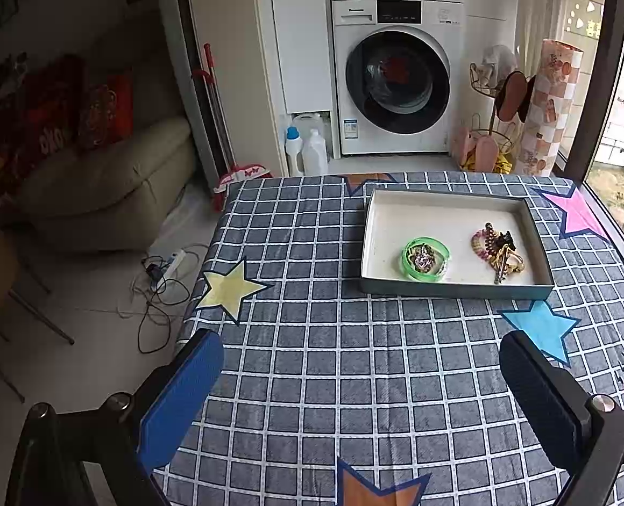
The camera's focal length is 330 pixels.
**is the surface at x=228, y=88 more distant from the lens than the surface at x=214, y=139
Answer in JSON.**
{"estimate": false}

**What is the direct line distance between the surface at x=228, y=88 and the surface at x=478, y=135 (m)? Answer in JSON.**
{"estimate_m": 1.16}

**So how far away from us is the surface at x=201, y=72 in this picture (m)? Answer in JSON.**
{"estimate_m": 1.06}

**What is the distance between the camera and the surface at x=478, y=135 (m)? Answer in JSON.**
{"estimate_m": 1.38}

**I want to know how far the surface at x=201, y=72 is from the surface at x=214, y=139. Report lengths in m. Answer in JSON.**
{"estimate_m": 0.34}

